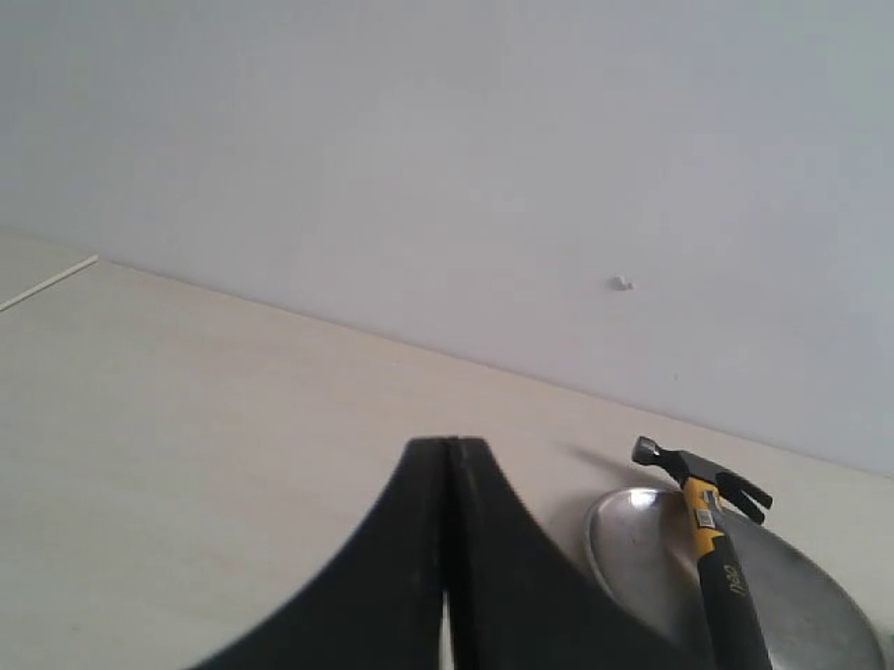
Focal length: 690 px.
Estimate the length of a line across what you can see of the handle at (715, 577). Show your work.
Actual size ≈ 2.8 cm
Edge pixels: (700, 582), (740, 570)
Apparent size = √((740 - 700)² + (582 - 570)²) = 42 px
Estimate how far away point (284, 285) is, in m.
0.710
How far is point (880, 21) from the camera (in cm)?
56.0
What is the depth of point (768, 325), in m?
0.676
